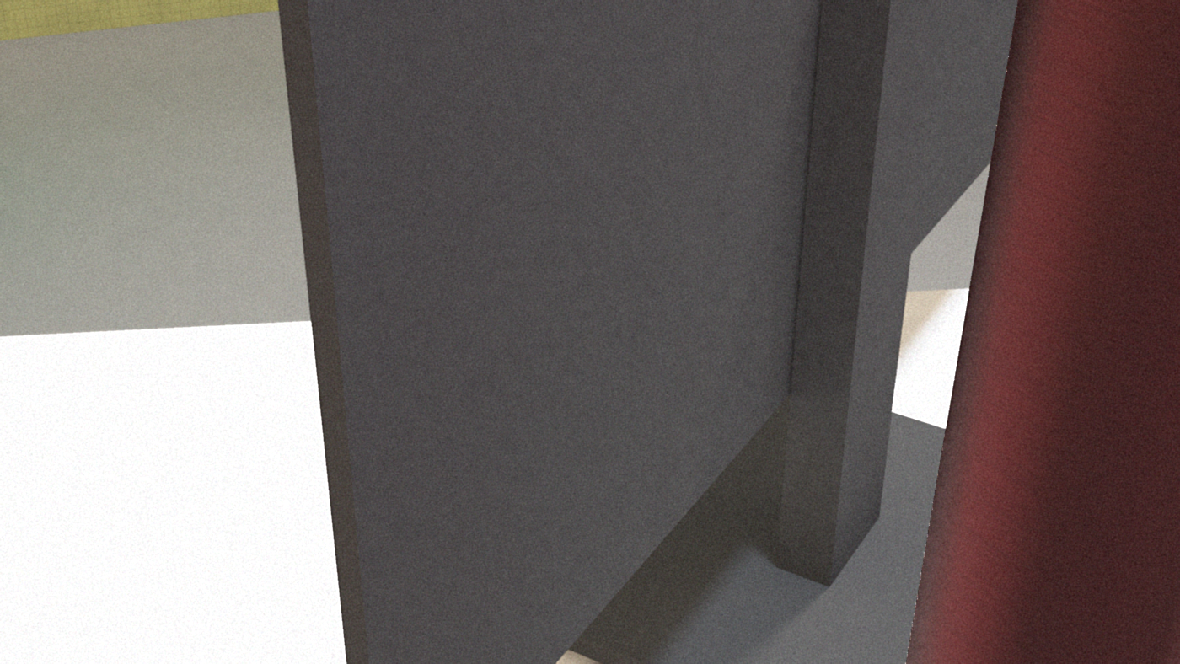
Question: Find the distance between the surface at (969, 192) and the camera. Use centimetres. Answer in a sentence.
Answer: I'd say 265.1 cm.

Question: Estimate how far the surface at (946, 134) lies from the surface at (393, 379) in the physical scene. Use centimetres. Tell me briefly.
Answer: Best guess: 43.2 cm.

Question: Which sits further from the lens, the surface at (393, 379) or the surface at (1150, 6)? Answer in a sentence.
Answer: The farther one is the surface at (393, 379).

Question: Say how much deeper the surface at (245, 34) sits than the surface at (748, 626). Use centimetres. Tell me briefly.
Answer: 248.4 cm behind.

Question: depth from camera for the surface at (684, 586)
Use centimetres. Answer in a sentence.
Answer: I'd estimate 71.8 cm.

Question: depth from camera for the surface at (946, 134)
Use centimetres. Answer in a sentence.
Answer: It's 77.5 cm away.

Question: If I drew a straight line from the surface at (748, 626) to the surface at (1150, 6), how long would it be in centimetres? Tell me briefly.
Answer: roughly 54.2 cm

